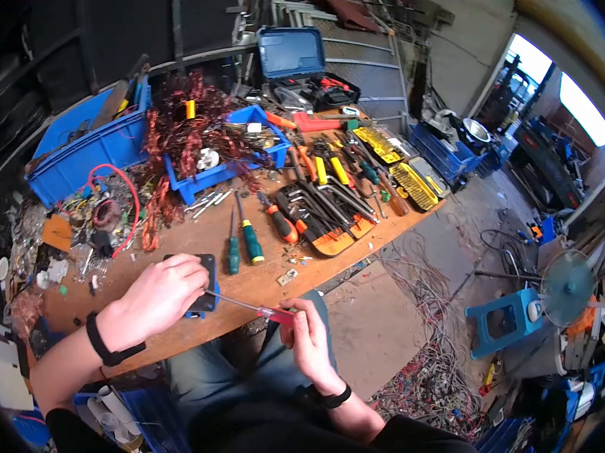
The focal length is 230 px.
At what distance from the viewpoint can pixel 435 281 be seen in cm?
131.0

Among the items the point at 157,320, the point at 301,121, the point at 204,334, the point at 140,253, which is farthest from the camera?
the point at 301,121

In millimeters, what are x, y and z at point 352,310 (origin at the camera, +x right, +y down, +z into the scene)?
(264, 444, 1139)

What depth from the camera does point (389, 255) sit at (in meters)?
1.37

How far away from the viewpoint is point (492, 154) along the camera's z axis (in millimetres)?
1824

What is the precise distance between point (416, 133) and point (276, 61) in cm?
158.0

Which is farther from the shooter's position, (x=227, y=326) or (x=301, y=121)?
(x=301, y=121)

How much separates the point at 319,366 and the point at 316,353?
0.081 ft

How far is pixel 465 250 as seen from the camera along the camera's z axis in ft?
4.95

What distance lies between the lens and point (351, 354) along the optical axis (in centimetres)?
103.2

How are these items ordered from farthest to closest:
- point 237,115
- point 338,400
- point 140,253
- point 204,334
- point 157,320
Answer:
point 237,115 > point 140,253 > point 204,334 > point 338,400 > point 157,320

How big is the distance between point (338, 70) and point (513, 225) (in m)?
2.39

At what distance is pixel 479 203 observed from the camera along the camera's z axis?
1891 mm

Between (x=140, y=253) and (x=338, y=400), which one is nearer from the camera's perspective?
(x=338, y=400)

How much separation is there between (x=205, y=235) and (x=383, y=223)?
1.492ft

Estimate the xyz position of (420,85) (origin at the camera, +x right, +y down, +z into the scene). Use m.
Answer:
(1.408, -1.693, 2.121)

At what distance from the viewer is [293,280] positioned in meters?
0.48

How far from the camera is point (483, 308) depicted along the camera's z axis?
1.05 m

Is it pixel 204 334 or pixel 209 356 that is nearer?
pixel 204 334

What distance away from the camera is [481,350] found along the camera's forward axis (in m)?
0.97

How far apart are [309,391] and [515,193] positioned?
351.5 cm

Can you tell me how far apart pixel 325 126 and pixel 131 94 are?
75.3cm

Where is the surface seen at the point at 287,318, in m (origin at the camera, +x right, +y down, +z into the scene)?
(-0.024, 0.145, 0.344)
